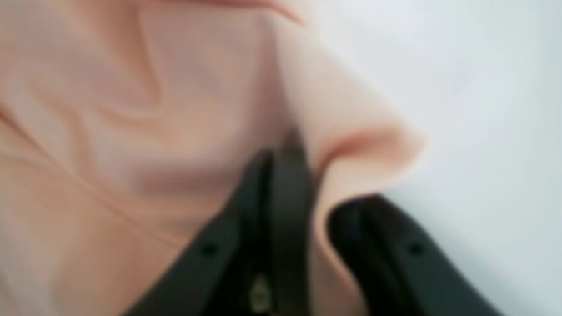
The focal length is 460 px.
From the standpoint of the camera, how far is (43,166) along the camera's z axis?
137 mm

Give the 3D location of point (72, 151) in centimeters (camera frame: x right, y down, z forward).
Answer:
(-5.8, -0.1, 13.4)

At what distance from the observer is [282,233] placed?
0.307ft

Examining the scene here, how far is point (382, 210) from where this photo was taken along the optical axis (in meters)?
0.094

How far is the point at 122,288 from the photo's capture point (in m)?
0.125

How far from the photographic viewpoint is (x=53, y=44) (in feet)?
0.435

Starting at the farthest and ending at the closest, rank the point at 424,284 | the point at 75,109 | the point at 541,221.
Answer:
the point at 75,109, the point at 541,221, the point at 424,284

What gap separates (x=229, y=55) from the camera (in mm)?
121

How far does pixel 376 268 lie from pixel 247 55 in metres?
0.065

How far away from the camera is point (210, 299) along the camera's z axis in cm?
7.1

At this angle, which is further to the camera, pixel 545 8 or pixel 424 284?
pixel 545 8

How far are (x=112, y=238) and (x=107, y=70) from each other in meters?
0.046

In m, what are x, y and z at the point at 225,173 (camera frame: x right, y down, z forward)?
(-0.014, 0.004, 0.123)

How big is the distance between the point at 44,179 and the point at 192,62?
56mm

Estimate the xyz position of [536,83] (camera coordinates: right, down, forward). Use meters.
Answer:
(0.059, -0.017, 0.103)

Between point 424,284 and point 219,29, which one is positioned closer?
point 424,284

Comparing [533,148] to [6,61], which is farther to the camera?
[6,61]

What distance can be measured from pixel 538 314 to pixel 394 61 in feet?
0.224

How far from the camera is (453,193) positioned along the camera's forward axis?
0.349 feet

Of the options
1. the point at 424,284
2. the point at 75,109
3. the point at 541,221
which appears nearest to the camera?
the point at 424,284

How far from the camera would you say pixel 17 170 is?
13.8cm

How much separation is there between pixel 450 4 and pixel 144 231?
101 mm

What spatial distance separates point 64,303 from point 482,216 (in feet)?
0.366
